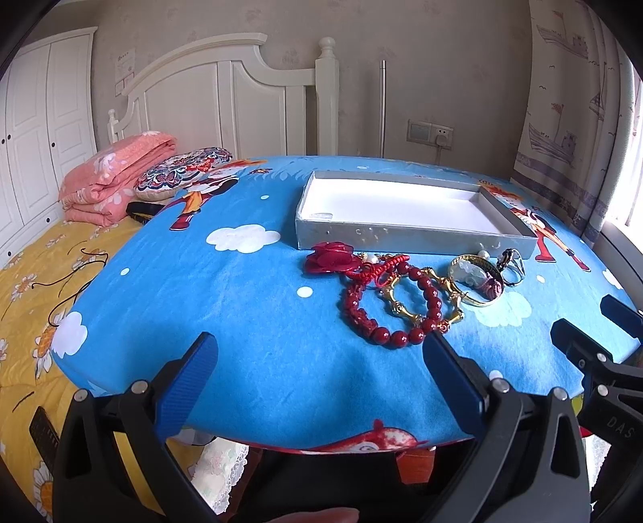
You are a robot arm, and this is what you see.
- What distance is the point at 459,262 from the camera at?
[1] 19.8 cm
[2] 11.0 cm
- [1] 19.8 cm
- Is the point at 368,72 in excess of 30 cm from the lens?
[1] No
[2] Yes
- [2] Yes
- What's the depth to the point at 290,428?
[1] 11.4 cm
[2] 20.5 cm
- [1] 11.4 cm
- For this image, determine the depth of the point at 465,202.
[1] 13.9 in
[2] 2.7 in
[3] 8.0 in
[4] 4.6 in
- [1] 13.9 in
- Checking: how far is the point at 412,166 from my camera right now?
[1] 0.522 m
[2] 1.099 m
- [1] 0.522 m
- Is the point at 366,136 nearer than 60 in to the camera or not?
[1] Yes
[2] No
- [1] Yes
